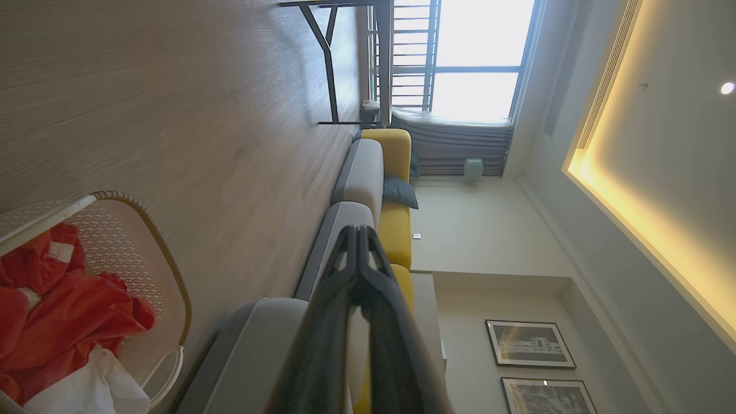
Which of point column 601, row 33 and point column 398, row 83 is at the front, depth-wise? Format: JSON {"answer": "point column 601, row 33"}
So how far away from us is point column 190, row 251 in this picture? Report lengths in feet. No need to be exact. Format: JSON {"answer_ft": 2}
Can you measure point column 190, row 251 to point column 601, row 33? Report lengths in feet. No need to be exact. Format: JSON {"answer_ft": 12}
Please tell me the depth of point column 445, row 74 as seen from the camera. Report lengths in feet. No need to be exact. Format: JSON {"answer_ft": 11}
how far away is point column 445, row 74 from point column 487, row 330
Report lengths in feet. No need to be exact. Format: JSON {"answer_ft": 10}
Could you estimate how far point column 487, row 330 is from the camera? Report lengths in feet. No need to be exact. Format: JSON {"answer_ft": 8}
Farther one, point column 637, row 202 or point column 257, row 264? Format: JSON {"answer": "point column 637, row 202"}
